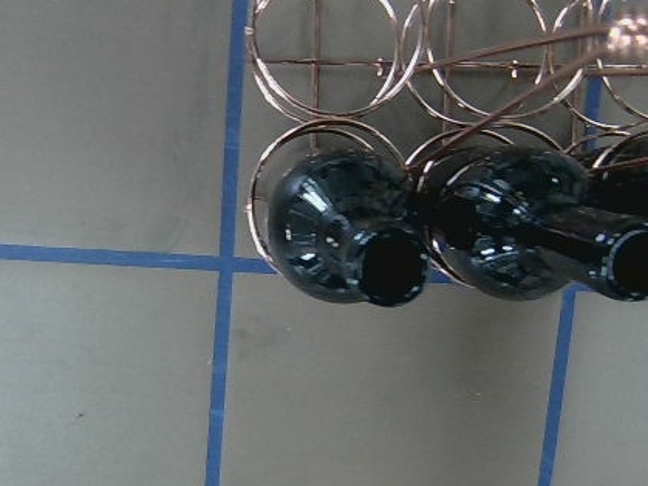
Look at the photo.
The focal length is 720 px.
At what distance from the camera does the basket at pixel (344, 14) appear? Use a full sentence.
=> The depth of the basket at pixel (344, 14) is 476 mm.
Distance of the surface at (501, 438) relative to the basket at pixel (344, 14)? Use a full sentence.
=> The real-world distance between the basket at pixel (344, 14) and the surface at (501, 438) is approximately 310 mm.
How far from the surface at (458, 237) is the surface at (221, 361)? Use a full sentence.
=> The straight-line distance between the surface at (221, 361) and the surface at (458, 237) is 216 mm.
The surface at (477, 104) or the surface at (458, 237), which one's closer? Use a full sentence.
=> Of the surface at (458, 237) and the surface at (477, 104), the shallower in depth is the surface at (458, 237).
Estimate the camera's range to the surface at (221, 361). Use a full sentence.
=> The surface at (221, 361) sits 487 mm from the camera.
Check whether the distance from the camera to the surface at (501, 438) exceeds 1100 mm.
=> nope
What depth does the camera see the surface at (294, 378) at? Use a full sentence.
=> The surface at (294, 378) lies at roughly 493 mm from the camera.
what is distance of the surface at (285, 10) to the camera
Use a full sentence.
=> The picture puts the surface at (285, 10) at a depth of 473 mm.
